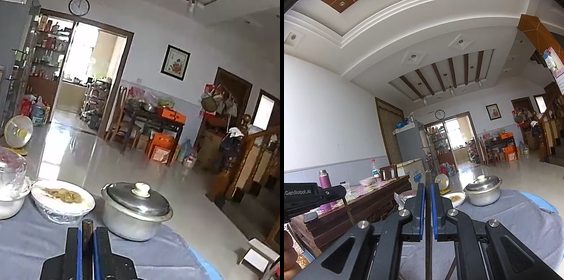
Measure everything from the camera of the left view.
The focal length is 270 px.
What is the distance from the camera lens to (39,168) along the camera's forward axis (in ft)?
8.25

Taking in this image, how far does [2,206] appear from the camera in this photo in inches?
22.04

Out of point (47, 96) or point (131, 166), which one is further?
point (47, 96)

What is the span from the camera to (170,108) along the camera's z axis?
4.97 metres

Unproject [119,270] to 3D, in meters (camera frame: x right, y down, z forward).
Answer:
(-0.006, 0.046, 0.087)

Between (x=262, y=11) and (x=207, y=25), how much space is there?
60.29 inches

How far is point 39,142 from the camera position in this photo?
3374 millimetres

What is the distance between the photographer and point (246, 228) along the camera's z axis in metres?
2.65

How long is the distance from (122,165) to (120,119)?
1412 millimetres

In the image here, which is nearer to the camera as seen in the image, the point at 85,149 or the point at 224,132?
the point at 85,149

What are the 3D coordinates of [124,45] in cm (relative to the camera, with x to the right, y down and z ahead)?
(-21.8, -172.1, 468.5)

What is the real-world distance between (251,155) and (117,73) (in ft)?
9.07

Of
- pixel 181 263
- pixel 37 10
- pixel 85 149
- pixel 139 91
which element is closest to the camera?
pixel 181 263

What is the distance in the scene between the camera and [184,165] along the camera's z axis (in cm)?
487.8

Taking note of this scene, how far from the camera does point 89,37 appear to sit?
4727 mm

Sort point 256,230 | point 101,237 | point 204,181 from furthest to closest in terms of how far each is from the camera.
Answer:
point 204,181
point 256,230
point 101,237

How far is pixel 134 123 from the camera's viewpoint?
4.68 meters

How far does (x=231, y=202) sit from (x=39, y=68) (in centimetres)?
378.7

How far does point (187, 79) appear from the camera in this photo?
5.09 m

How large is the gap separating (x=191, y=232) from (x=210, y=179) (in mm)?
2431

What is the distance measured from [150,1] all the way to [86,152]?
301.8cm

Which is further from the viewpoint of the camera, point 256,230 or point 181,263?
point 256,230

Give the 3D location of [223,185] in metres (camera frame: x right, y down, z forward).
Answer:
(1.128, 0.568, 3.419)
